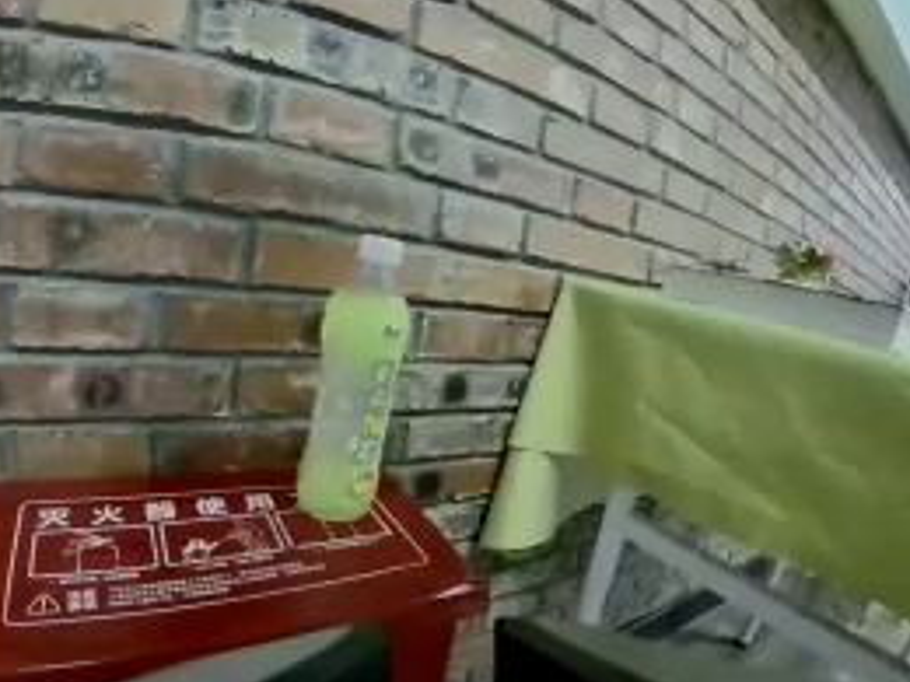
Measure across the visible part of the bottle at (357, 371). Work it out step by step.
True span ≈ 21.2 cm
Edge pixels: (335, 518), (379, 238)
Span in pixels = √((379 - 335)² + (518 - 238)²) = 283 px
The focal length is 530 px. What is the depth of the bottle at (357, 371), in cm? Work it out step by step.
Distance = focal length × true span / span in pixels = 530 × 21.2 / 283 = 39.7 cm
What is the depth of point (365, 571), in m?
0.35
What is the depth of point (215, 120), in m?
0.38
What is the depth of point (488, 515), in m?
0.65
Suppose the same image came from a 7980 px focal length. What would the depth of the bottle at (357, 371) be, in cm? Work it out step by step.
Distance = focal length × true span / span in pixels = 7980 × 21.2 / 283 = 597.8 cm
